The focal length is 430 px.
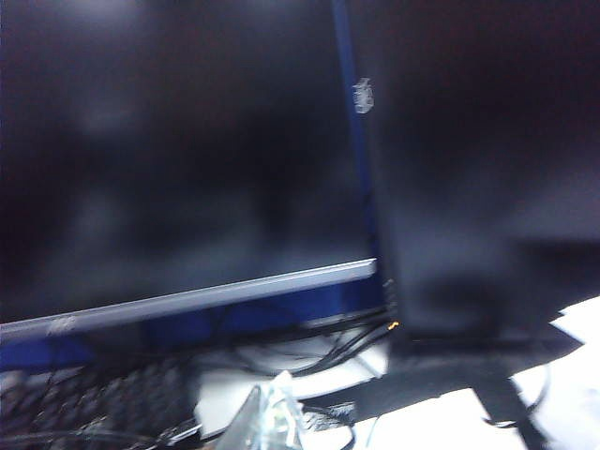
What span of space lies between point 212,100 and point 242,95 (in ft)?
0.088

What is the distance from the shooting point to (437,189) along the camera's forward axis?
0.407 m

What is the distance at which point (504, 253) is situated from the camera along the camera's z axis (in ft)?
1.382

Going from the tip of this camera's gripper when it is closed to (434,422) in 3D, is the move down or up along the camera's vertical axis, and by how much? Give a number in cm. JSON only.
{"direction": "down", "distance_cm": 14.5}

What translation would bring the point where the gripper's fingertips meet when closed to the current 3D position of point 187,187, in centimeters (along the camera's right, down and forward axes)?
(-10.0, -7.1, 29.9)

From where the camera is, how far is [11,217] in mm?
386

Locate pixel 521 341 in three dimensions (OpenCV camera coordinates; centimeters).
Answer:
(22.9, 12.5, 45.3)

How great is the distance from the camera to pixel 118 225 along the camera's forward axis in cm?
39.8

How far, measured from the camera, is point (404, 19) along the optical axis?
362 mm

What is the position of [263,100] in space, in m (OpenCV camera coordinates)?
(-0.037, -0.109, 0.379)

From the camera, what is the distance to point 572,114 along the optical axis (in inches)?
14.66

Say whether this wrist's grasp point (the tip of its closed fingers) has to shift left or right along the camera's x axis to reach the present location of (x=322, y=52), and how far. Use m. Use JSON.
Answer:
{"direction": "right", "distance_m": 0.024}

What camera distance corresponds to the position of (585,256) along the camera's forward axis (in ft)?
1.343

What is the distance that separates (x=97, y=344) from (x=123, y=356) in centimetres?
4.1

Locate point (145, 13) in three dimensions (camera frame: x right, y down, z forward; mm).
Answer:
(-131, -172, 351)

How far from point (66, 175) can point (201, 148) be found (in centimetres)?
12.1

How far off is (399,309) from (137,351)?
0.318m

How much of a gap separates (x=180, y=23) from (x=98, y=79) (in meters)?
0.083

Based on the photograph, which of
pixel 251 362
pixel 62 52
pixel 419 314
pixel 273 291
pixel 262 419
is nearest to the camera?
pixel 262 419

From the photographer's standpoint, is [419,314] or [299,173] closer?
[299,173]

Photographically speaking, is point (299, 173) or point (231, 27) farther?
point (299, 173)

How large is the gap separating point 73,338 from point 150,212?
0.293m

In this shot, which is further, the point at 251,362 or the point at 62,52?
the point at 251,362

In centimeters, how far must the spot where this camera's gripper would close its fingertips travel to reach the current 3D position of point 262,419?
1.4

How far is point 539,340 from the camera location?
1.471 ft

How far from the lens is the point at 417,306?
0.457 meters

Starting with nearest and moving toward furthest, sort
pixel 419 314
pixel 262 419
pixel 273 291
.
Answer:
pixel 262 419 → pixel 273 291 → pixel 419 314
